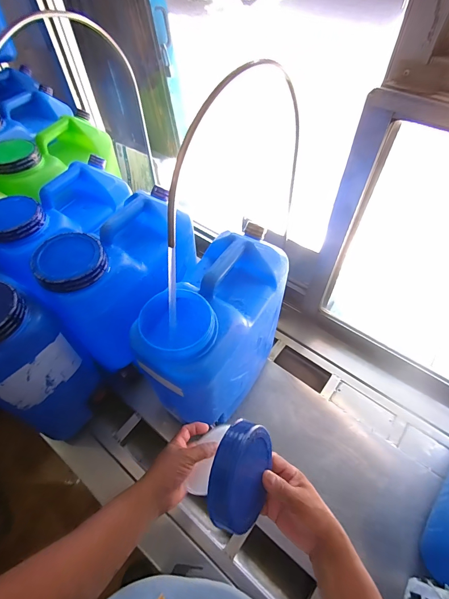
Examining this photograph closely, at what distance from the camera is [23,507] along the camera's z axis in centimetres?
131.2

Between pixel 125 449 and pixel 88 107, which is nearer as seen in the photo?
pixel 125 449

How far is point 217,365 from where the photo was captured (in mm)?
482

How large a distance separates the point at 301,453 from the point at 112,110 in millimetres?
1798

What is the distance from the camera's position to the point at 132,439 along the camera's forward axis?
79.0 centimetres

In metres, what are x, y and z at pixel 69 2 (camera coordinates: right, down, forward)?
(-0.674, -1.288, 1.371)

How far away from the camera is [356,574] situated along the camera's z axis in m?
0.363

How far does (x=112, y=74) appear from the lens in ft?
4.986

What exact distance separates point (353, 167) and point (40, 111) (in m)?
0.975

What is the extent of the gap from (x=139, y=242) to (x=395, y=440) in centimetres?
75.5

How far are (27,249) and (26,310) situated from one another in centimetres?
18.2

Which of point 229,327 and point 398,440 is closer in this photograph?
point 229,327

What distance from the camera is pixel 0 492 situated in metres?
1.290

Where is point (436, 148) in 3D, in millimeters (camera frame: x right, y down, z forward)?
(650, -465, 971)

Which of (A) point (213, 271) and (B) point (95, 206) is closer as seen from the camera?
(A) point (213, 271)

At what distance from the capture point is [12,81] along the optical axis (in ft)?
3.751

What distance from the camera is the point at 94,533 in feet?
1.239

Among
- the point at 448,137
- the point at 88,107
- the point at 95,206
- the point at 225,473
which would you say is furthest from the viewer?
the point at 88,107

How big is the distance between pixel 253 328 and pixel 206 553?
1.589ft

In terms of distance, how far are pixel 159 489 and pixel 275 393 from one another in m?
0.460

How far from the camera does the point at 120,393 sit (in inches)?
31.51

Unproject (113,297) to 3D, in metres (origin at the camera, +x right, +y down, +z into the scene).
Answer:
(-0.206, -0.004, 0.590)

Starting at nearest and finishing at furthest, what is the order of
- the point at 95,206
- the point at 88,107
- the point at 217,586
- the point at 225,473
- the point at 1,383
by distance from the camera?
the point at 225,473, the point at 217,586, the point at 1,383, the point at 95,206, the point at 88,107
